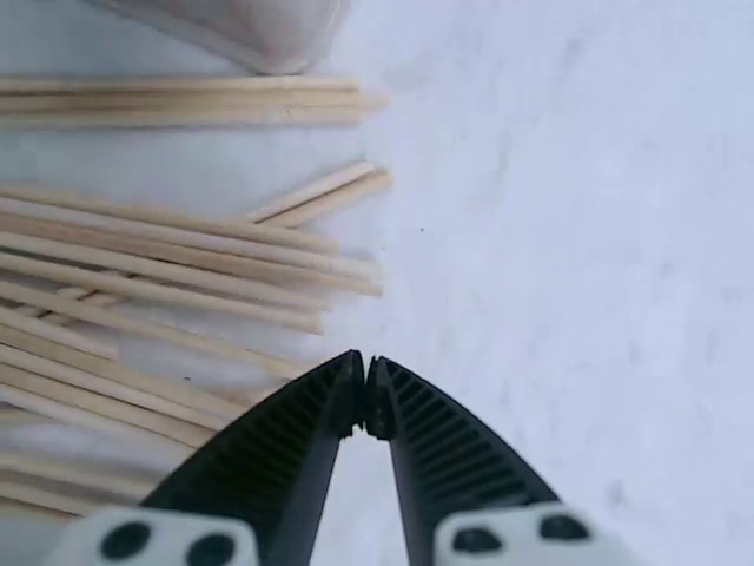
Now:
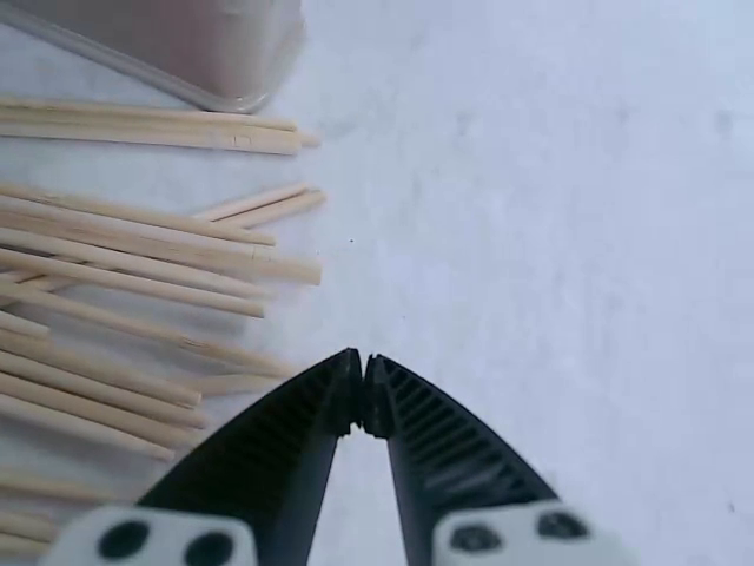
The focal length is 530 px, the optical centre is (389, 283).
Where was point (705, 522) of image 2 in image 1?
out of view
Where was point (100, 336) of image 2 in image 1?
[162, 347]
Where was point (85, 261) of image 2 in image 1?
[136, 274]
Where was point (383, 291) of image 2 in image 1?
[454, 296]
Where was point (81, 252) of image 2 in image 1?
[132, 265]
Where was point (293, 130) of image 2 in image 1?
[355, 90]
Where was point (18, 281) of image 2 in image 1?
[77, 298]
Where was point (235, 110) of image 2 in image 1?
[287, 71]
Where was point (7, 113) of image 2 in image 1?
[41, 97]
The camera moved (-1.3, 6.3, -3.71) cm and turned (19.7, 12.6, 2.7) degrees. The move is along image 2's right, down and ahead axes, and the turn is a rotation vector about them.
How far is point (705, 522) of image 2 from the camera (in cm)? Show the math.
Match in image 1: out of view, so can't triangulate
Depth ~ 20.8 cm
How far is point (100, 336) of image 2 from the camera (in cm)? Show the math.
Match in image 1: (162, 347)
Lens distortion: small
Corrected for the turn = (162, 347) rotated by (-19.7, -12.6, -2.7) degrees = (-26, 592)
Disparity in y = 592 - 336 = 256 px
Pixels from centre = 592 - 283 = 309 px
Depth = (focal length * move down - pixels from centre * move ahead) / disparity = (530 * 6.3 - 309 * (-3.71)) / 256 = (3339 - (-1146.39)) / 256 = 4485.39 / 256 = 17.5 cm
